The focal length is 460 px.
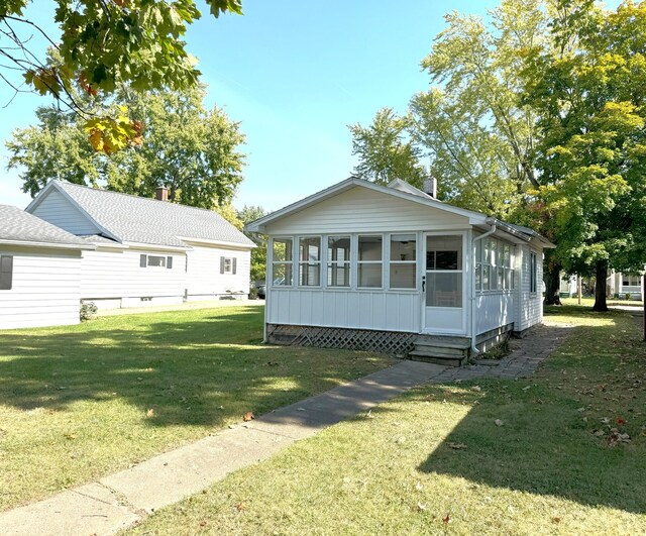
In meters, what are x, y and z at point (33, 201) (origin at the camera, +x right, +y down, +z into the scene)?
(-15.01, -3.46, 24.03)

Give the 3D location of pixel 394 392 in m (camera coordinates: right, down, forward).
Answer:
(1.12, 1.95, 7.27)

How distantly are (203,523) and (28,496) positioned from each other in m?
1.44

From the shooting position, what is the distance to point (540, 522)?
10.8 ft

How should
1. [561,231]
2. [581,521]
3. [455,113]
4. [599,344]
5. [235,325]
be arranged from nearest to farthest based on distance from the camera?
1. [581,521]
2. [599,344]
3. [235,325]
4. [561,231]
5. [455,113]

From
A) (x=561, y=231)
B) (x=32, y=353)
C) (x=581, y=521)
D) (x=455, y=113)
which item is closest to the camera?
(x=581, y=521)

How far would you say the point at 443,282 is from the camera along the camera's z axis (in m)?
10.7

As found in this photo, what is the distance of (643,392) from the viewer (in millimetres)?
7059

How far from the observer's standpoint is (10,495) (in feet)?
11.5

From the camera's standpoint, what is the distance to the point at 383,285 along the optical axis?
11.1 meters

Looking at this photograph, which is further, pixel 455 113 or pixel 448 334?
pixel 455 113

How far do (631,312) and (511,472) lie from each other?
2591 cm

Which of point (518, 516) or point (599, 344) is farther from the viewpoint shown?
point (599, 344)

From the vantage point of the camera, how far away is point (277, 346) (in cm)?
1177

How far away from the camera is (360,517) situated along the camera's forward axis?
333 cm

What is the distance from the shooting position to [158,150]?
4172cm

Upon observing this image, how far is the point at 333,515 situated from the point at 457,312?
25.6 feet

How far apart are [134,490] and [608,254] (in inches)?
846

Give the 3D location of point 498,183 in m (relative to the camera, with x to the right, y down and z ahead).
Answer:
(11.51, -5.57, 30.42)

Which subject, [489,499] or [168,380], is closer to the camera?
[489,499]

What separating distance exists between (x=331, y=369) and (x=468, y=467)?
4.65 metres

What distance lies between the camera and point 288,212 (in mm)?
11898

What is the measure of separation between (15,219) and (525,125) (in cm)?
2877
